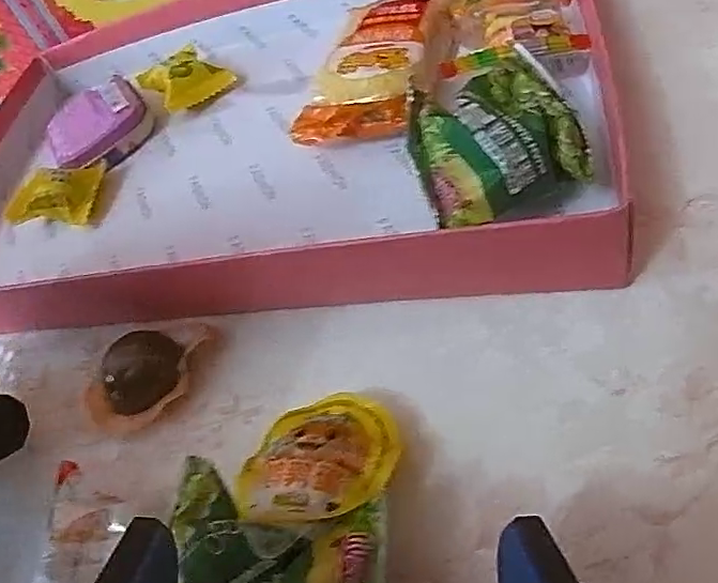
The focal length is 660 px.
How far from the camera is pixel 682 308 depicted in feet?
0.53

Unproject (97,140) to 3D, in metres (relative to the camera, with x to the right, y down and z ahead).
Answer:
(-0.112, -0.067, 0.264)

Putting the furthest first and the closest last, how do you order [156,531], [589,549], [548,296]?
[548,296]
[589,549]
[156,531]

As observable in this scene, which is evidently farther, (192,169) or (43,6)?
(43,6)

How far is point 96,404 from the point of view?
0.19 meters

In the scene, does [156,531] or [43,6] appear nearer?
[156,531]

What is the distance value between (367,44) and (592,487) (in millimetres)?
171

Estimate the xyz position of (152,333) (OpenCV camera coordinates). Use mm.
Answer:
(-63, 12, 195)

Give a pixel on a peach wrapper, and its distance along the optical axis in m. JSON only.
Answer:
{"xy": [140, 372], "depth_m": 0.187}

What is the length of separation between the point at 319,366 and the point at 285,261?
31 mm

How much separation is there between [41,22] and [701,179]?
1.056 ft

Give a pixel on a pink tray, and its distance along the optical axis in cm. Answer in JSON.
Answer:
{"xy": [277, 281], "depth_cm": 18.3}

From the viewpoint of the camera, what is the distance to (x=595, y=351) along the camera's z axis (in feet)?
0.53

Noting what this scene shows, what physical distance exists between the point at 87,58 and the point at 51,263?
0.14 meters

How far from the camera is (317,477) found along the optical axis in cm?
13.8

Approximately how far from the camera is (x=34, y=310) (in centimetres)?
21.4

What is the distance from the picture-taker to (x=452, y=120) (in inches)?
6.75

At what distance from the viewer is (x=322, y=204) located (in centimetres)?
21.9

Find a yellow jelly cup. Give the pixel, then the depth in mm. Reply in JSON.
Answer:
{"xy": [322, 459], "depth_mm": 142}

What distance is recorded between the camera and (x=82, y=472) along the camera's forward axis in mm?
179
